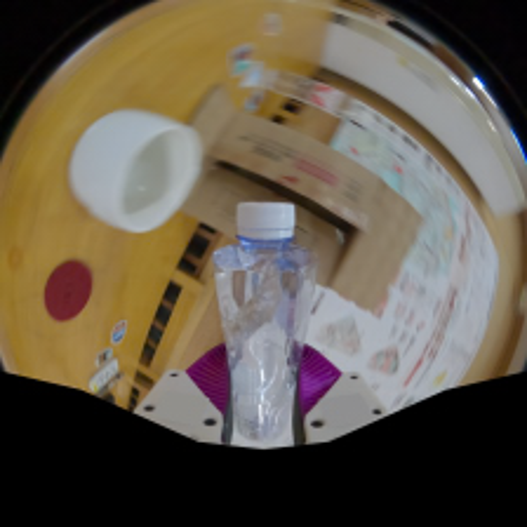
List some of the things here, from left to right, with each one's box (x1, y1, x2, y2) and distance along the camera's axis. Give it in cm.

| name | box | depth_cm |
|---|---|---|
| white cup | [71, 111, 202, 233] | 15.2 |
| brown cardboard box | [184, 87, 421, 311] | 31.5 |

